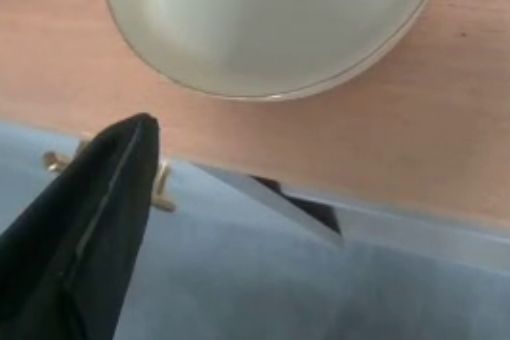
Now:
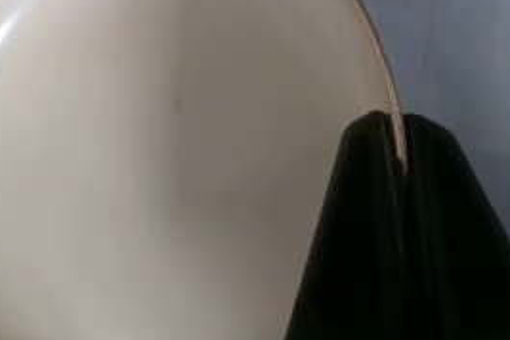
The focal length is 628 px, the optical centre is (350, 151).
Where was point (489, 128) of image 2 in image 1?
out of view
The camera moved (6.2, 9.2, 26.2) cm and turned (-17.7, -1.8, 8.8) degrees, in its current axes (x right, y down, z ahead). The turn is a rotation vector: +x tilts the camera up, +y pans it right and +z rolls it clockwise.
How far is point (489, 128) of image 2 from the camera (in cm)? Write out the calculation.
Same point in image 1: out of view, so can't triangulate
Estimated depth ≈ 72.0 cm
